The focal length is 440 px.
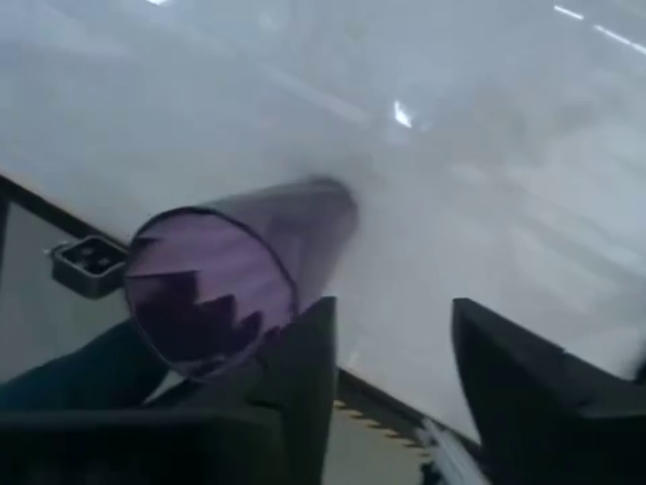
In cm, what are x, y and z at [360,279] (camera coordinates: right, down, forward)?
(3.0, 3.0, 35.0)

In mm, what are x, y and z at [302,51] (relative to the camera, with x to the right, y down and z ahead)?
(-14, -133, 309)

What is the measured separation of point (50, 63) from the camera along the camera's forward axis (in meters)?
0.378

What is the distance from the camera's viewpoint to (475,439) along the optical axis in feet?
1.198

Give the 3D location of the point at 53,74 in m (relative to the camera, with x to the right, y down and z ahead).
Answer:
(-0.223, -0.139, 0.381)

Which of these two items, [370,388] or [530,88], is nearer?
[530,88]

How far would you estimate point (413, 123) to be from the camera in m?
0.299

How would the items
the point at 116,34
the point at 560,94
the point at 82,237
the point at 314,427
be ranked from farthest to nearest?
1. the point at 82,237
2. the point at 116,34
3. the point at 560,94
4. the point at 314,427

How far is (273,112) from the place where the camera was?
329 millimetres

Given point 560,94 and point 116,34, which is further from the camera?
point 116,34

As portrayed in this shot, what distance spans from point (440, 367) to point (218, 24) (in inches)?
12.28

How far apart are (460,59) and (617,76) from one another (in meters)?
0.095

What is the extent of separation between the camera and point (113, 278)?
380mm

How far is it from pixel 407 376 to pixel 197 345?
210mm

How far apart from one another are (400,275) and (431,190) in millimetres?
71

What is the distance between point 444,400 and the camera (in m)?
0.361

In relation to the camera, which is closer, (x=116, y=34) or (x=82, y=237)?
(x=116, y=34)

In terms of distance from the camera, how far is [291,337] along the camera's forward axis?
8.1 centimetres

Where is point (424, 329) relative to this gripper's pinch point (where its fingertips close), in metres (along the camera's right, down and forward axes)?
(0.061, 0.051, 0.238)

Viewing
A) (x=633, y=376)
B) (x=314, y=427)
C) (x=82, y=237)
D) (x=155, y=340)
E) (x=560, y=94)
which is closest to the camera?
(x=314, y=427)

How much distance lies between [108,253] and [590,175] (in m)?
0.387

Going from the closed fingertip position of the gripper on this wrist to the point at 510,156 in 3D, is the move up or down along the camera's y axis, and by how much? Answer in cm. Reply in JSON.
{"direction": "up", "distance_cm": 7.6}

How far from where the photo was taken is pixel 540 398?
0.066 meters

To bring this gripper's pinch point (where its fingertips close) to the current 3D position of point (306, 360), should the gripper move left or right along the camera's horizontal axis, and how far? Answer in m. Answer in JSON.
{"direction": "left", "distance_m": 0.023}

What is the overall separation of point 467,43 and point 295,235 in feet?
0.567

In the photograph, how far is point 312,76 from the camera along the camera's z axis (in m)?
0.311

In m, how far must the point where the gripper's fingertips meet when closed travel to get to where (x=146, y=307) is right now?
0.146
